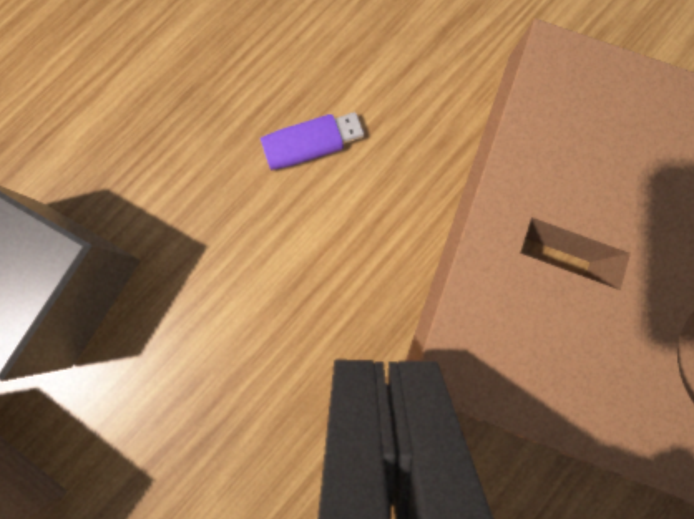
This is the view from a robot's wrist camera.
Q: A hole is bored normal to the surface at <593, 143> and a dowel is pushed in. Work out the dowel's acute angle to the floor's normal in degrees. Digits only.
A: 0
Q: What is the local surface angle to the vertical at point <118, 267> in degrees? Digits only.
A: 0
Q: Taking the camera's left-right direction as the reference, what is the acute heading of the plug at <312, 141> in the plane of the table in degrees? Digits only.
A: 19
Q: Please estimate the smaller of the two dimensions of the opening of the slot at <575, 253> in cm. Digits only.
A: 1.0
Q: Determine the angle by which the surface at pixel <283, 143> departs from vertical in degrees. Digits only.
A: 88
